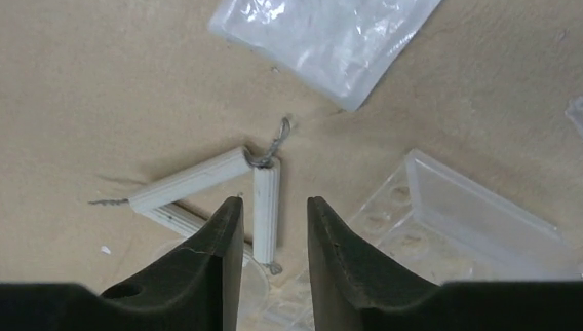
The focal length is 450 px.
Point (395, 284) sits 3.0in from the camera.
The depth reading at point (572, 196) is 6.9in.
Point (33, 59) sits 6.5in from the camera.
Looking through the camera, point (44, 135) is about 7.4in away.
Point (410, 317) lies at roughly 1.7in from the camera.
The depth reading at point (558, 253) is 7.2in.
